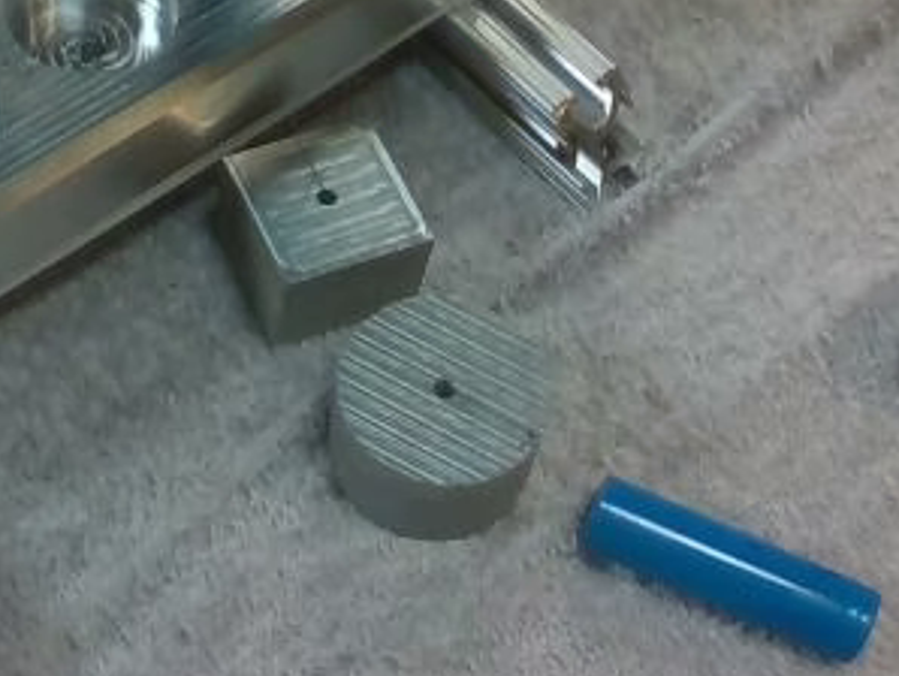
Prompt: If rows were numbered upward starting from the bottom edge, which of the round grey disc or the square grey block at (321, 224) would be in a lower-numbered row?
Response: the round grey disc

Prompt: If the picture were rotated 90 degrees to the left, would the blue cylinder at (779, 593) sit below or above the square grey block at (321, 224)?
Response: above

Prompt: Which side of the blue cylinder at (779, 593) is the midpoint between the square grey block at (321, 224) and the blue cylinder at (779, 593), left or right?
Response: left

